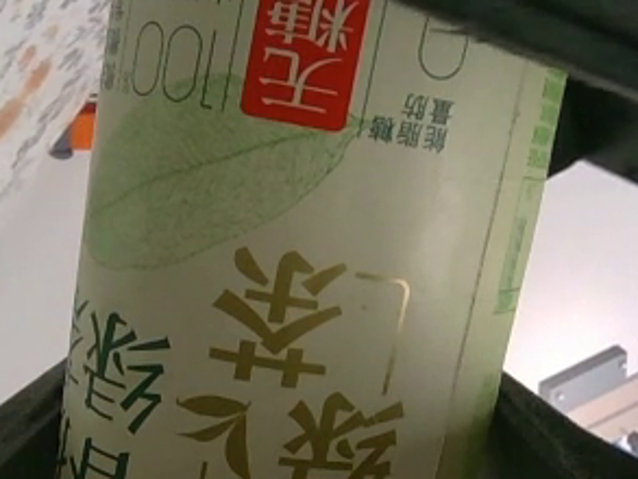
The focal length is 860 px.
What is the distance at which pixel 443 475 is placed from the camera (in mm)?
111

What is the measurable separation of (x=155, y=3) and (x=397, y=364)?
51 millimetres

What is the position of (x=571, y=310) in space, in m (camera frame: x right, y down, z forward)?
(0.224, 0.063, 0.766)

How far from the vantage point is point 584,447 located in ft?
0.325

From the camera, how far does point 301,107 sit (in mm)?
96

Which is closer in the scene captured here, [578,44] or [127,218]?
[578,44]

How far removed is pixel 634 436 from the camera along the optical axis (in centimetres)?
67.2

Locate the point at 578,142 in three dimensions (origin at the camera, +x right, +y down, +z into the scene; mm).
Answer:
(60, -22, 199)

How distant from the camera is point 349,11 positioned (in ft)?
0.312

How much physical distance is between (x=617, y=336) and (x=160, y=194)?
70.9cm

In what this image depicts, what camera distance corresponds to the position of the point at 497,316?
0.363ft

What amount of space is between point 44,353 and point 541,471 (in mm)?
727

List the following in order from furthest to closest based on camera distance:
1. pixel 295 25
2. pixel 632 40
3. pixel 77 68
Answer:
pixel 77 68 > pixel 295 25 > pixel 632 40

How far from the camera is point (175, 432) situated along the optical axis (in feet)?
0.329

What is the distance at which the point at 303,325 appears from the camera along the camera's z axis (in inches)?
3.92

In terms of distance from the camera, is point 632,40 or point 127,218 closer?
point 632,40

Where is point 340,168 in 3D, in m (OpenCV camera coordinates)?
(0.002, -0.008, 0.098)

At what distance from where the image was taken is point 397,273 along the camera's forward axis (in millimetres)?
101

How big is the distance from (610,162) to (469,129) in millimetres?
100

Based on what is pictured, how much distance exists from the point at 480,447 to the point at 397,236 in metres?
0.034

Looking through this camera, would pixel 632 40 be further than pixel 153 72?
No

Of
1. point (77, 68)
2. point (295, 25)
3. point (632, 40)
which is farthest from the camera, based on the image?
point (77, 68)

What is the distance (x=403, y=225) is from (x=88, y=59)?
65.1 centimetres
